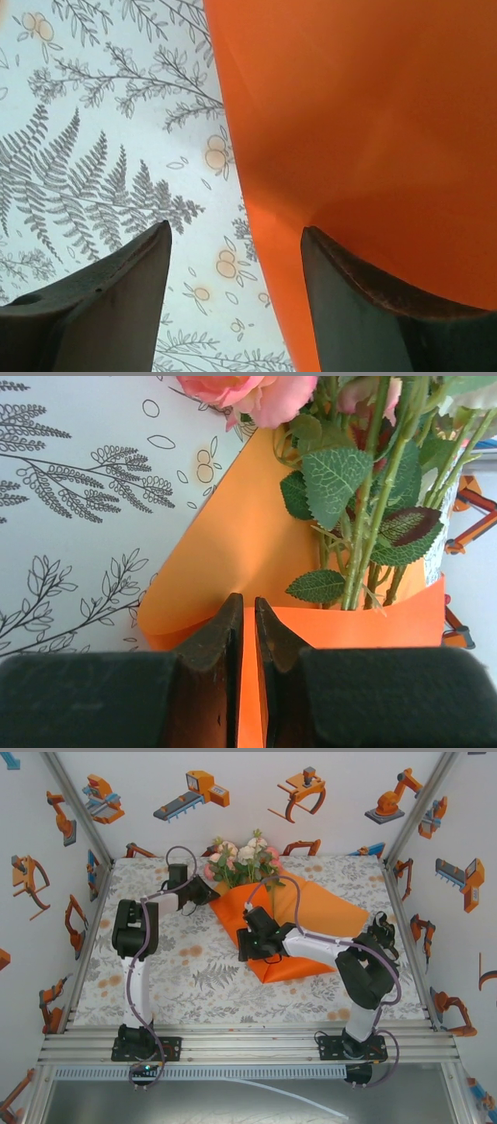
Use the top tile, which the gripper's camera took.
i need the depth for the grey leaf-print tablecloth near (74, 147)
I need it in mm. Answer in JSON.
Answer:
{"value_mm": 201}
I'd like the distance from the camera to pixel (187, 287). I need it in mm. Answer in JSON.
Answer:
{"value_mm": 211}
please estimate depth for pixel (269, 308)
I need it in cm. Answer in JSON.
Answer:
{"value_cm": 19.8}
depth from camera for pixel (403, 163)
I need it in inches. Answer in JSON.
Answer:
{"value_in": 5.5}
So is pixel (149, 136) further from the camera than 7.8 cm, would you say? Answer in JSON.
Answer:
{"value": true}
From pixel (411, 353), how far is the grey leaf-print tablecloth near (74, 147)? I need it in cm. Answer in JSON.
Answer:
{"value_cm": 19.2}
